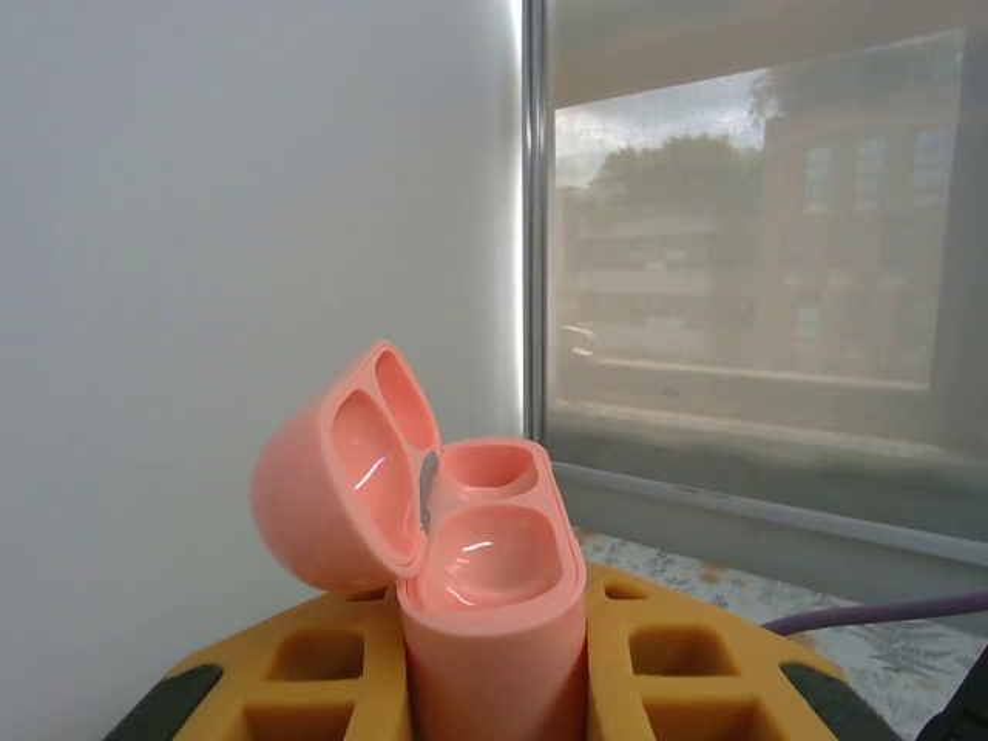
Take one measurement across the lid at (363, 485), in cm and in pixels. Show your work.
Physical size ≈ 2.1 cm
Endpoints: (298, 411), (423, 553)
Apparent size = √((423 − 298)² + (553 − 411)²) = 189 px
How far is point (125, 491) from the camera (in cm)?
56.2
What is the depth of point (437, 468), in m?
0.091
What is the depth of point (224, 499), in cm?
64.1
